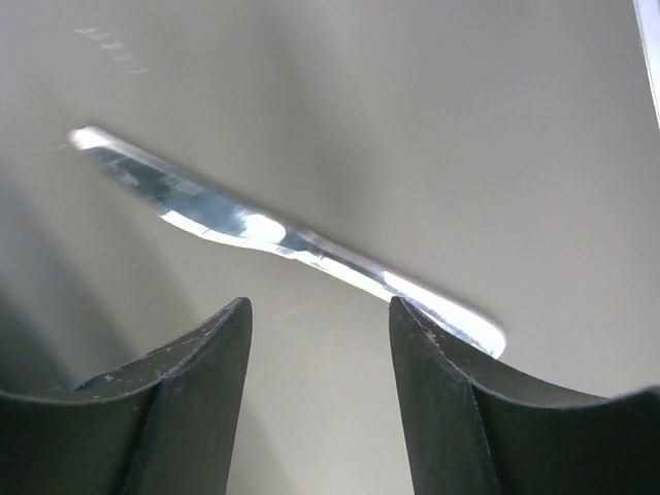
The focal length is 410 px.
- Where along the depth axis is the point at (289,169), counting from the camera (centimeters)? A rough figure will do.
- I'd estimate 18 cm.
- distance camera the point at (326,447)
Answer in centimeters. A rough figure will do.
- Somewhere near 22 cm.
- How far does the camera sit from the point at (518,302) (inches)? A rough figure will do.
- 8 in, roughly.
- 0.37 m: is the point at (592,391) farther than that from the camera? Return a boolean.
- False
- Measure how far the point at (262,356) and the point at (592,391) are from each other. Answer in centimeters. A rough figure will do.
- The distance is about 17 cm.
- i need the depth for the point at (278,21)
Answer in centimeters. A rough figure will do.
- 17 cm or so.
